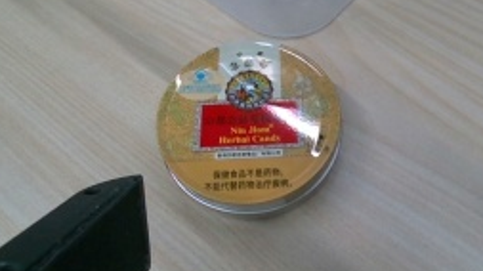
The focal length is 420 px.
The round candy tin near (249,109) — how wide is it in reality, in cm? 7 cm
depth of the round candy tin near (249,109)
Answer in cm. 16 cm
